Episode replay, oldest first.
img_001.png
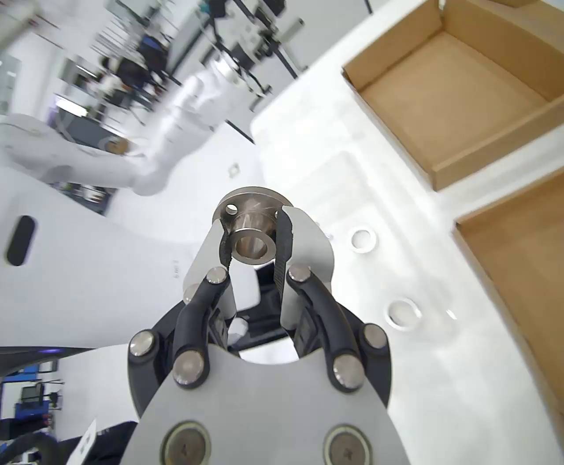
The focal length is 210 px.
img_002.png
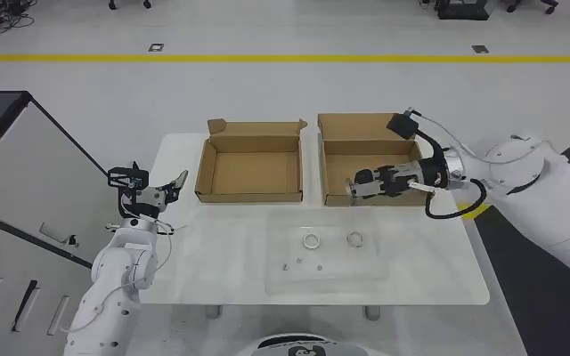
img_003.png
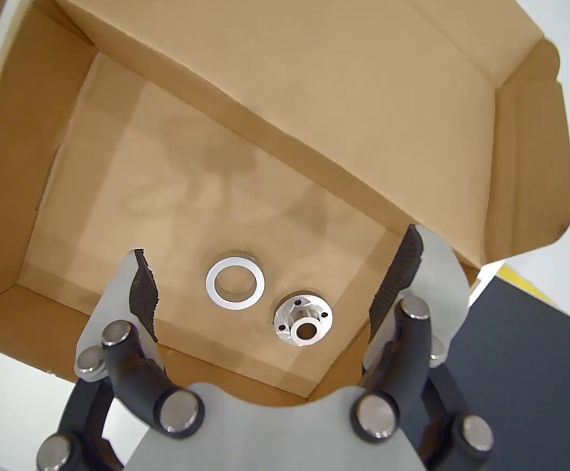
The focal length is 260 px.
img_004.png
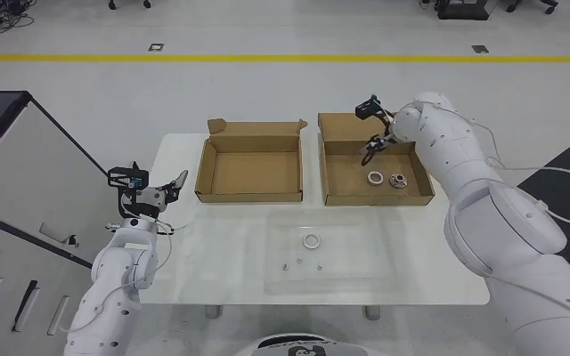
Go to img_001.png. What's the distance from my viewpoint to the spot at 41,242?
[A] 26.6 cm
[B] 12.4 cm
A

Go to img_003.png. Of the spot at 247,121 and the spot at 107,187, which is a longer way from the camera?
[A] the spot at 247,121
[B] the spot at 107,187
B

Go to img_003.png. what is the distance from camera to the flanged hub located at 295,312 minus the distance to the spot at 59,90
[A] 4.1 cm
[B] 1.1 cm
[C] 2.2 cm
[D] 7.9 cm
D

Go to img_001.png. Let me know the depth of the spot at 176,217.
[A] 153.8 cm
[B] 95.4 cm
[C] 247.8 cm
C

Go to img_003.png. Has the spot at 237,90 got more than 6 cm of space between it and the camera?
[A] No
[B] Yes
B

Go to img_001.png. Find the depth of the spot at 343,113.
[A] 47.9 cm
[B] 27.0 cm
A

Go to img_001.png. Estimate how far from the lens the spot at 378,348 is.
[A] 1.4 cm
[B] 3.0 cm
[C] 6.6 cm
C

